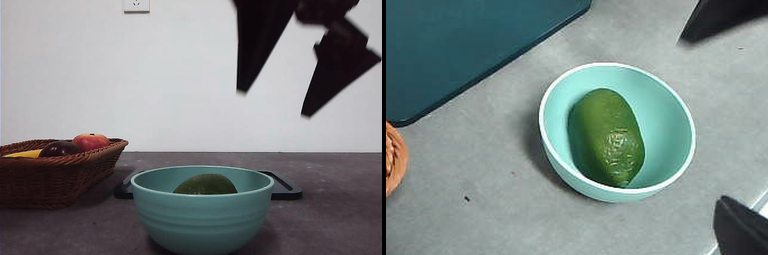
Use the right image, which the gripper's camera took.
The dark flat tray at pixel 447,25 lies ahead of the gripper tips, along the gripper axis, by 39.0 centimetres.
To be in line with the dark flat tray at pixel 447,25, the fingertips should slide 8.2 centimetres to the left.
